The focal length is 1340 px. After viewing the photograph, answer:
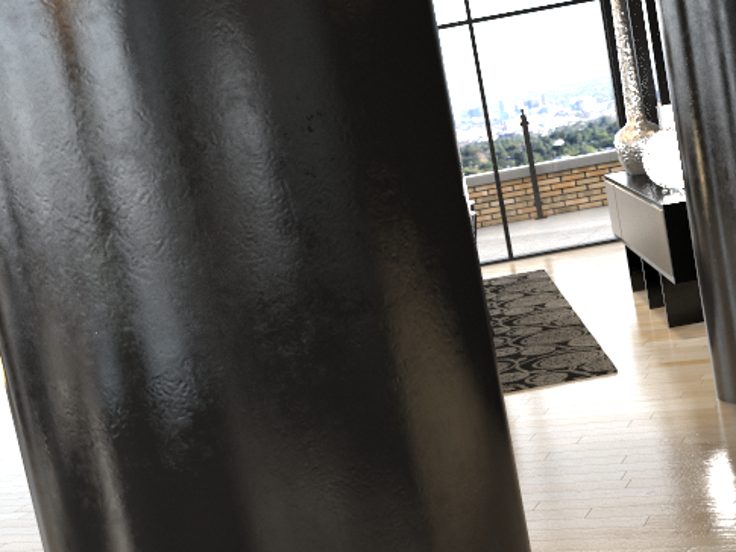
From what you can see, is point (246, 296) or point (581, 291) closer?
point (246, 296)

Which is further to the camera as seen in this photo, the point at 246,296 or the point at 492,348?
the point at 492,348

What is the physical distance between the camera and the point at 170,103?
209 centimetres

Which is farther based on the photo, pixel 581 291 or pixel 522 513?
pixel 581 291

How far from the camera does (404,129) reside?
7.48 feet

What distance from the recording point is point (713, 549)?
4.28 metres

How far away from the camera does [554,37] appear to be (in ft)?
36.4

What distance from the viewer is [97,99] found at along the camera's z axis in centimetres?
209

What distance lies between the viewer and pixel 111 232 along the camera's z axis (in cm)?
212

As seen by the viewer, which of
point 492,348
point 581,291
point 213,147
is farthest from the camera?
point 581,291

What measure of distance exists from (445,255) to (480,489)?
424 mm

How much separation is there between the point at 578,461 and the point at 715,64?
1.75 meters

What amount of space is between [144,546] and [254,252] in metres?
0.51

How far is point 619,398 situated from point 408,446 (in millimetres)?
4213

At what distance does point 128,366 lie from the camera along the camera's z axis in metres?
2.15

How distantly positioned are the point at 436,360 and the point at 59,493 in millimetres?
666

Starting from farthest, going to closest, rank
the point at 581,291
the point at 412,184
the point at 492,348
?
the point at 581,291 → the point at 492,348 → the point at 412,184

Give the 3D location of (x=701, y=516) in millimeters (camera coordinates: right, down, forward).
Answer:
(1158, 834, 4588)

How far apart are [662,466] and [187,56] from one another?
3.59 m

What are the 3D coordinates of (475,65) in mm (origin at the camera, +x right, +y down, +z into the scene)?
(897, -1745, 11109)

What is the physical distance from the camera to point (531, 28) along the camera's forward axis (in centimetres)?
1110

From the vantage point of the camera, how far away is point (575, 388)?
666cm

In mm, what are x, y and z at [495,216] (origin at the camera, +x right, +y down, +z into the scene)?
(1085, -508, 11343)
